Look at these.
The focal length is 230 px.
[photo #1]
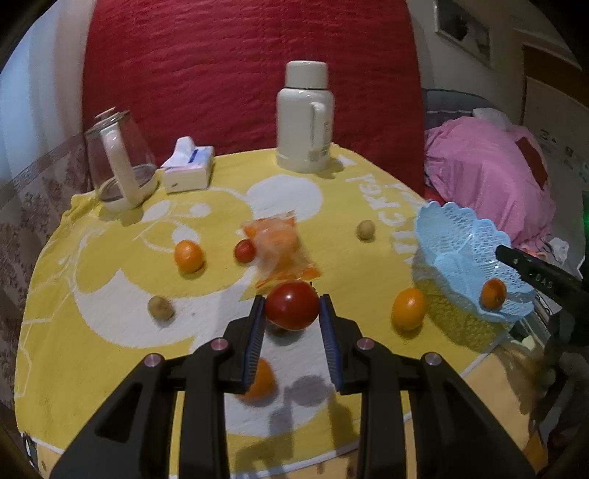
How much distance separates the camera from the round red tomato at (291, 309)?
0.106 metres.
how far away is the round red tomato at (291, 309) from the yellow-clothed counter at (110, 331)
0.236 metres.
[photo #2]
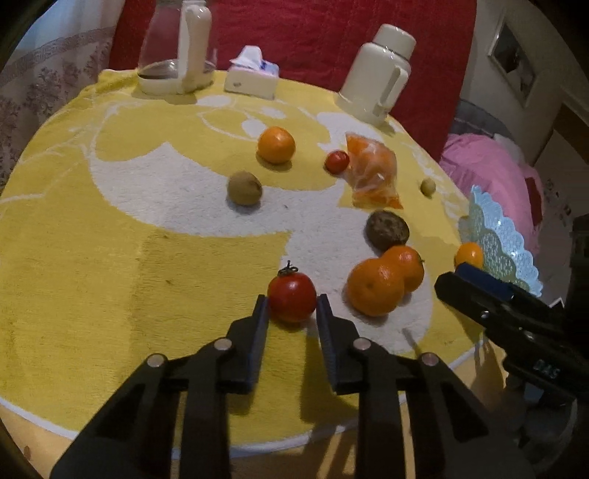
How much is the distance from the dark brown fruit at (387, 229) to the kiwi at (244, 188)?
0.123 metres.
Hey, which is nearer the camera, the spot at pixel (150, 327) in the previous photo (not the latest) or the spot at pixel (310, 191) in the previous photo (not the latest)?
The spot at pixel (150, 327) in the previous photo (not the latest).
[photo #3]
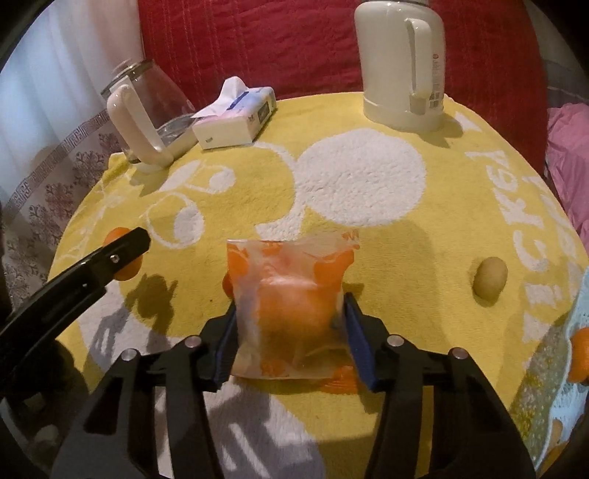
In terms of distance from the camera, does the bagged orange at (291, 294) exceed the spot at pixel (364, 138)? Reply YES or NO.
NO.
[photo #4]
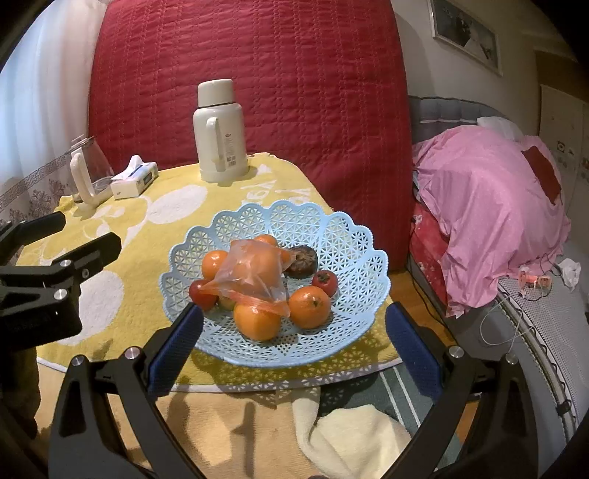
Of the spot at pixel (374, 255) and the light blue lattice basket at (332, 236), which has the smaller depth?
The spot at pixel (374, 255).
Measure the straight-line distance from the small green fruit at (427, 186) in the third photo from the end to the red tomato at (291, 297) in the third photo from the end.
0.294 metres.
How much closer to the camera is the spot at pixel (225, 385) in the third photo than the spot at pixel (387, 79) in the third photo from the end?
0.224 metres.
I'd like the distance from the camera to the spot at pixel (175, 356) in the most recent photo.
0.075 metres.
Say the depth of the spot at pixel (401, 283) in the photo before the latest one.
0.133 metres.
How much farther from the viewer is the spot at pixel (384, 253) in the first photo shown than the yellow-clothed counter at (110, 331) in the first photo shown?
0.106 metres.
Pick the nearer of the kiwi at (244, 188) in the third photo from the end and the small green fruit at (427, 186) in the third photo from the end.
The kiwi.
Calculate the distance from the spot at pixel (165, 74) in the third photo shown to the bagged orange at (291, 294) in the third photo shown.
0.401 metres.
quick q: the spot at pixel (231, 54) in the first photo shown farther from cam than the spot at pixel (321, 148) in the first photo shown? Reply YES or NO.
YES.
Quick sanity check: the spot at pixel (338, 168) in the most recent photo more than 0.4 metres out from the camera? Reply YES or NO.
YES.
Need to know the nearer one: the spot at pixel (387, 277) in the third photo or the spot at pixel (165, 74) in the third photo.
The spot at pixel (387, 277) in the third photo.
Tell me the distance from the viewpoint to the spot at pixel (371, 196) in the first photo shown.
0.400 metres.
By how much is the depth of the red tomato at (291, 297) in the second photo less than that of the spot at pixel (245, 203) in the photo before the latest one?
0.088 metres.
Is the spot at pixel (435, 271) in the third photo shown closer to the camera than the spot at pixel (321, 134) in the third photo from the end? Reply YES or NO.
YES.
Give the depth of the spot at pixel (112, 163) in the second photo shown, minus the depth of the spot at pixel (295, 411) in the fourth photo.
0.033 metres.
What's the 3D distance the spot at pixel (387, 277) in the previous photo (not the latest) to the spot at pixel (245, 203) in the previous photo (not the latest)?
0.139 metres.
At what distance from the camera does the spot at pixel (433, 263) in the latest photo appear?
0.974 metres.
